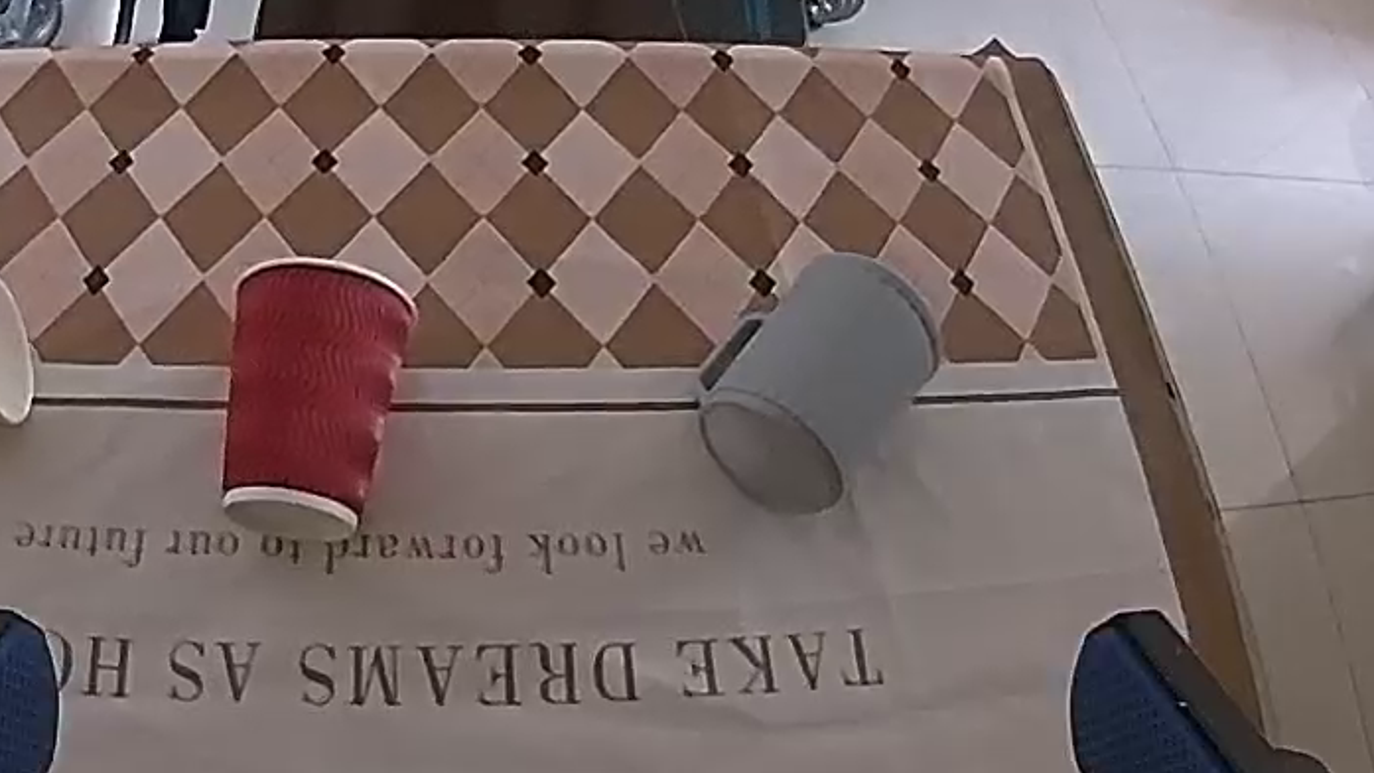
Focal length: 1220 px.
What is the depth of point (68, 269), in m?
0.63
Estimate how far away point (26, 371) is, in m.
0.59
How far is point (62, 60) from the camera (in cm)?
72.2
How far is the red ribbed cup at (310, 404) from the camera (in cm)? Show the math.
Physical size ~ 12.3 cm
Edge pixels: (291, 533), (332, 260)
Size in pixels = sqrt((332 - 291)**2 + (533 - 260)**2) = 276 px
Distance from the camera = focal length * physical size / size in pixels = 1220 * 12.3 / 276 = 54.4 cm
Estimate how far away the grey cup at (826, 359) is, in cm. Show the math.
Physical size ~ 12.6 cm
Edge pixels: (735, 482), (892, 270)
Size in pixels = sqrt((892 - 735)**2 + (482 - 270)**2) = 264 px
Distance from the camera = focal length * physical size / size in pixels = 1220 * 12.6 / 264 = 58.2 cm
